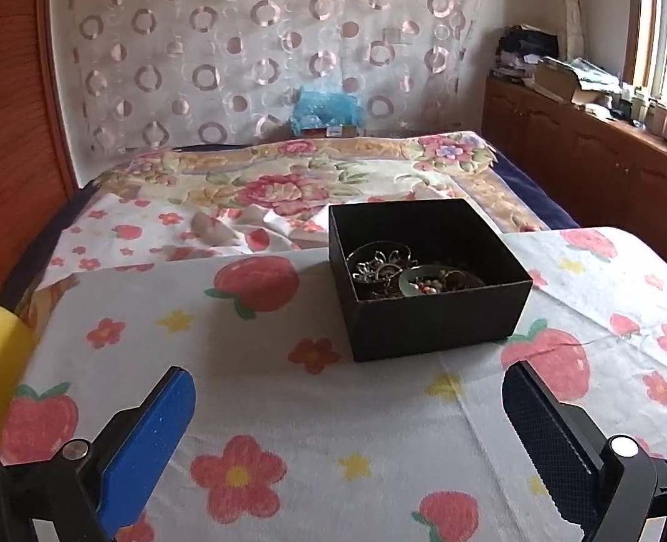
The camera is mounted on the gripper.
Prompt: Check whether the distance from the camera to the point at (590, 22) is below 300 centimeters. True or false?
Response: true

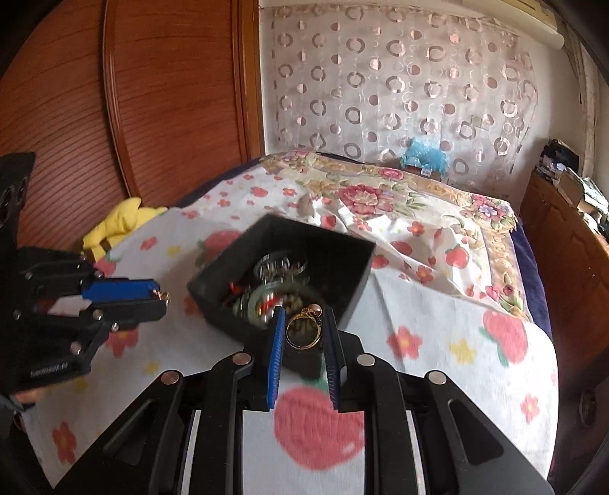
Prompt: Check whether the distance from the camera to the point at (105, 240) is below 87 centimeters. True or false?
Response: true

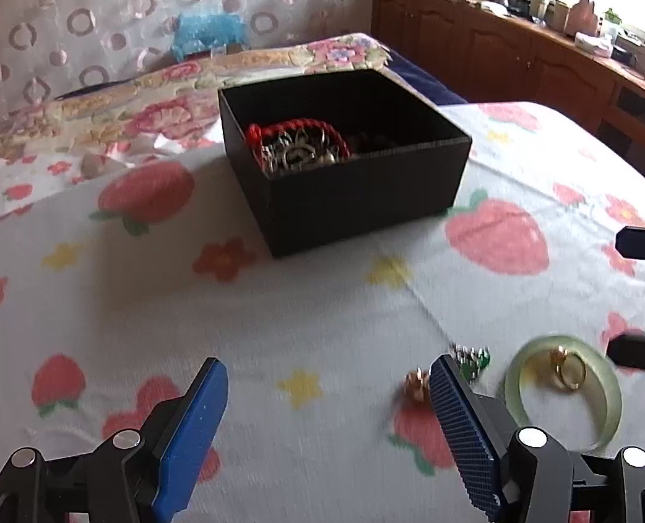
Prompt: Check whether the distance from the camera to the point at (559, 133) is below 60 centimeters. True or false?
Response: true

